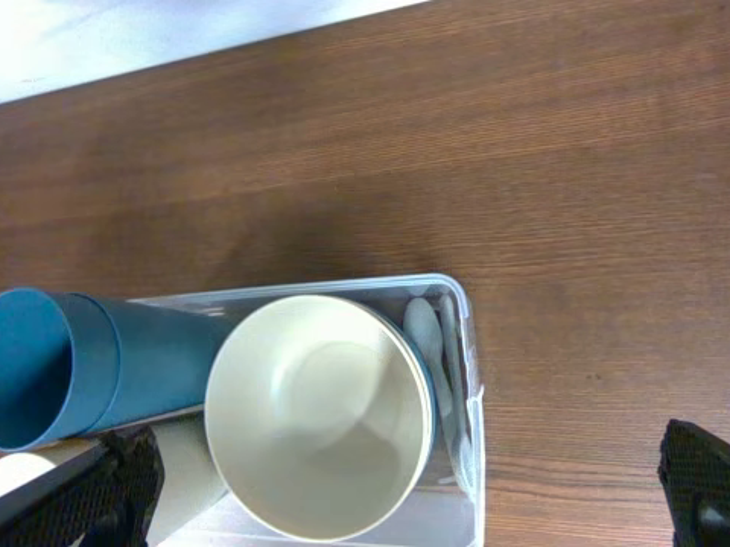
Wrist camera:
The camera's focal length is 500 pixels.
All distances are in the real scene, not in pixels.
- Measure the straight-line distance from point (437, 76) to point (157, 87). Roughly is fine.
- 305 mm
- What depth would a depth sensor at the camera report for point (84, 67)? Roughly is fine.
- 546 mm
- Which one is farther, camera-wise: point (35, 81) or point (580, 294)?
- point (35, 81)
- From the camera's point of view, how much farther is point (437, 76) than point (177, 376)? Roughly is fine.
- 75 mm
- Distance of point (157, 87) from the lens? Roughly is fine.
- 538 mm
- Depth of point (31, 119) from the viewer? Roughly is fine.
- 602 mm
